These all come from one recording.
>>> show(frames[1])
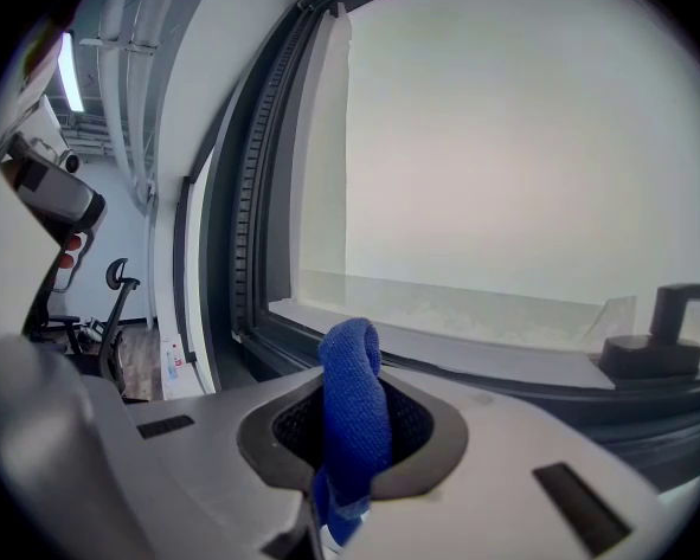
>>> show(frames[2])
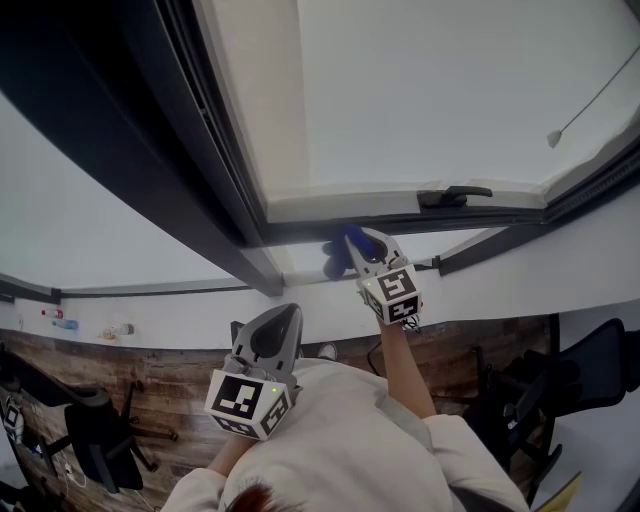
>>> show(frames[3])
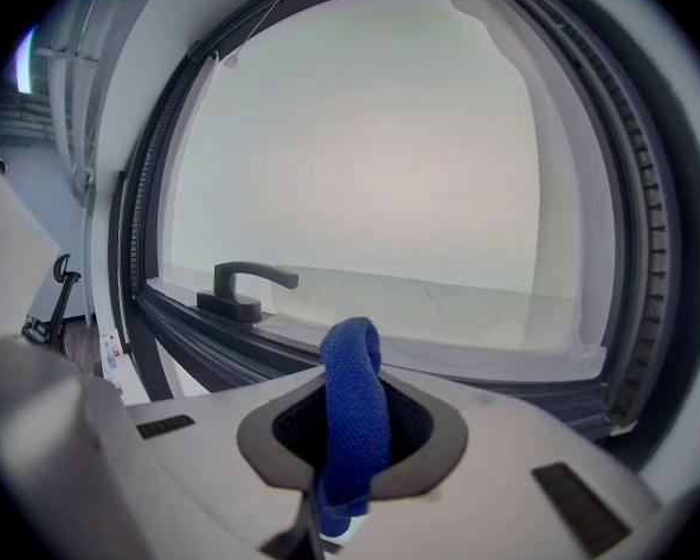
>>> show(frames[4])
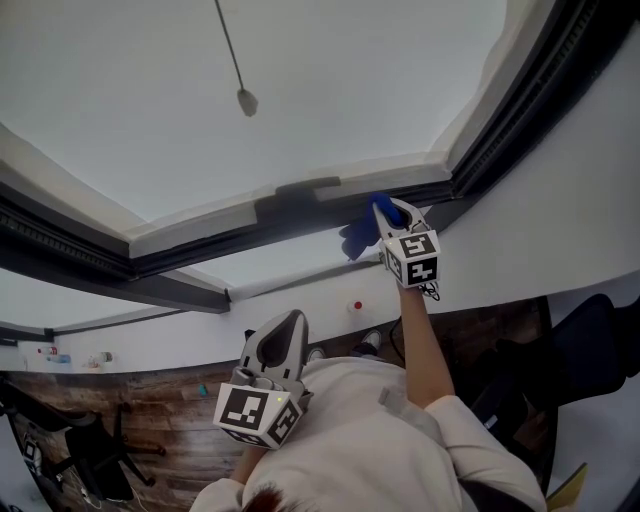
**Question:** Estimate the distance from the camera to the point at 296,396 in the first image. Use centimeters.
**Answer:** ~7.0 cm

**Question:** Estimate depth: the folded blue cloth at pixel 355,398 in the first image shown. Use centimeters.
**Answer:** ~6.8 cm

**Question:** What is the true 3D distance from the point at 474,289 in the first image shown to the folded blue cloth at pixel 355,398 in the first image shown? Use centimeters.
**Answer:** ~12.0 cm

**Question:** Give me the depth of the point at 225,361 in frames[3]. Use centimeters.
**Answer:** ~13.5 cm

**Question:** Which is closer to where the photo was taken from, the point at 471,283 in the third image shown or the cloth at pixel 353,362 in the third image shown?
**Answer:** The cloth at pixel 353,362 in the third image shown

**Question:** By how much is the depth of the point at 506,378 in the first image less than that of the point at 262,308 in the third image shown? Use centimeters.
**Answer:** 13.5 cm

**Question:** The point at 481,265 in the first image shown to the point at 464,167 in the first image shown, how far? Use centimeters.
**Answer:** ~8.5 cm

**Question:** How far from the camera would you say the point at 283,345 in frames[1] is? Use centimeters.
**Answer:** ~17.1 cm

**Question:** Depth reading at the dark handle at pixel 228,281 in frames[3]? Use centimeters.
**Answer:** ~19.0 cm

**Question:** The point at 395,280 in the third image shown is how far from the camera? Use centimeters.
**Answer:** ~14.9 cm

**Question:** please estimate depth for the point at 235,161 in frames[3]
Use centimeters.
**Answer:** ~21.4 cm

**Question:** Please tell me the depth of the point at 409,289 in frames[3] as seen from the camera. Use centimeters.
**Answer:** ~14.5 cm

